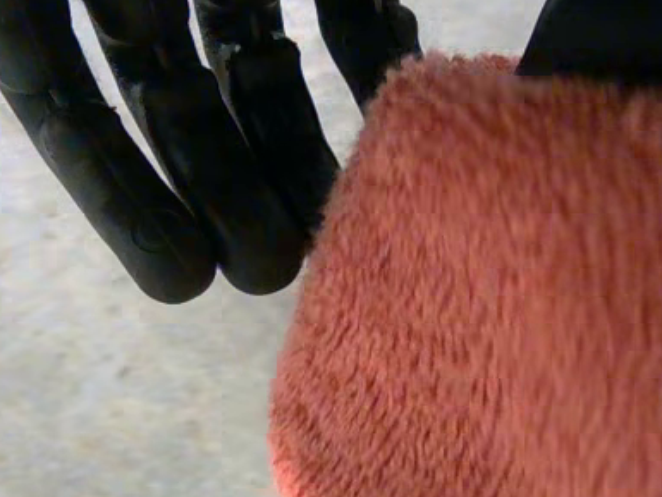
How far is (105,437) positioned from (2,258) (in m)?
0.202

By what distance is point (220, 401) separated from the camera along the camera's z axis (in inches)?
25.37

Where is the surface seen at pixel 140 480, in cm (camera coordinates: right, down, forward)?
(-17.9, 21.8, 61.8)

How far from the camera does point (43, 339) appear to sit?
0.641 metres

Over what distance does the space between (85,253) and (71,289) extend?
3.8cm

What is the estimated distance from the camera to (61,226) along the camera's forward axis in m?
0.671

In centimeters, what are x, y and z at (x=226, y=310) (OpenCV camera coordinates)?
(-10.4, 6.2, 66.5)

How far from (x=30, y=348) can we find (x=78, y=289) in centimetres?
7.1

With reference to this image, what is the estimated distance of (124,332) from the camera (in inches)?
25.61

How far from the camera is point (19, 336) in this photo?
0.639 metres

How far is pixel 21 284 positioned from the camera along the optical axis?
2.141 feet

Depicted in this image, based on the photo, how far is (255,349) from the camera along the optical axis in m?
0.659

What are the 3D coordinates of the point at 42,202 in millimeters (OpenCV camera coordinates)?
(-287, -46, 676)

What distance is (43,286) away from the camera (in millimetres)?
654

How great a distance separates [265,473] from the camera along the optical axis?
63.3 cm
